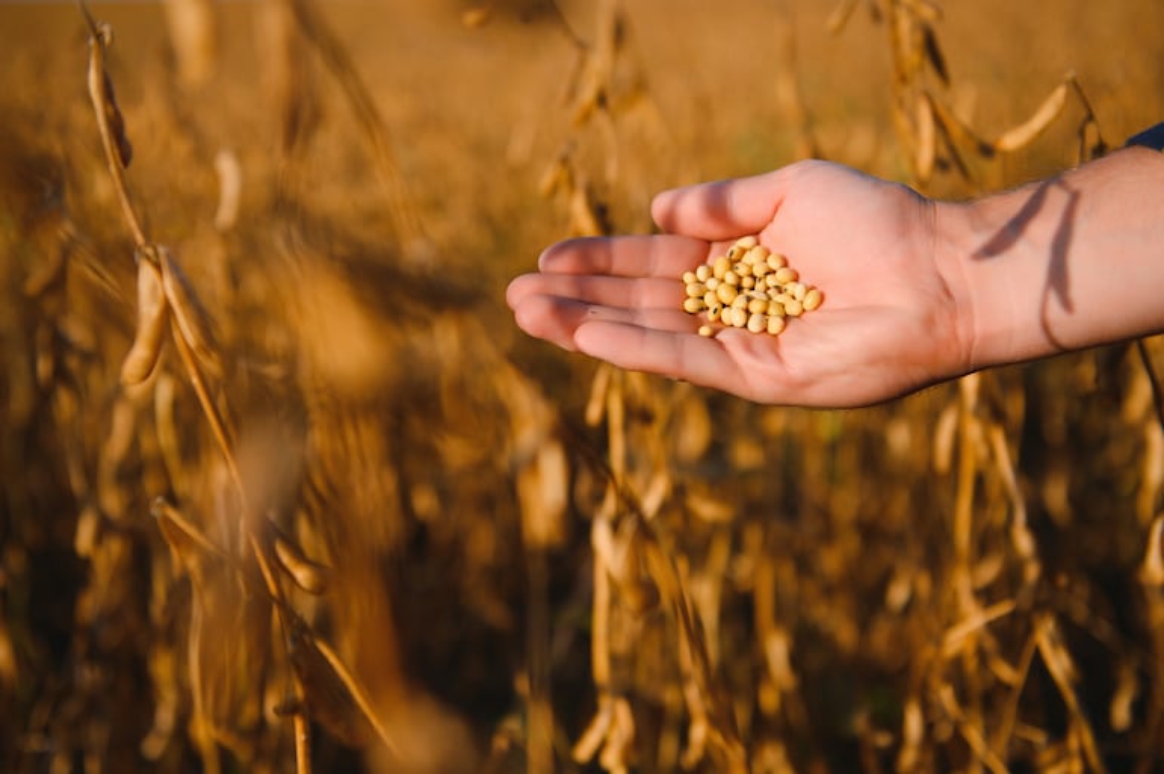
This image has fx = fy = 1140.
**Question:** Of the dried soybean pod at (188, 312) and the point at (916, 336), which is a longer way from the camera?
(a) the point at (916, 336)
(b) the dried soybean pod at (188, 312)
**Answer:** a

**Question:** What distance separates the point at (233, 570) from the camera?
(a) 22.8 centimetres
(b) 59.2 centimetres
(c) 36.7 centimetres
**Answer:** c

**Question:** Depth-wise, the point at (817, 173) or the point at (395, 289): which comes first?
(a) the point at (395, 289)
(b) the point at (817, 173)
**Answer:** a

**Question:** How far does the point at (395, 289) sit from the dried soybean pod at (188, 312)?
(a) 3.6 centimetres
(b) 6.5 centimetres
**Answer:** b

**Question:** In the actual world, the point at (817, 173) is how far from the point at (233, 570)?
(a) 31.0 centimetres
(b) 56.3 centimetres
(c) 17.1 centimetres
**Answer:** a

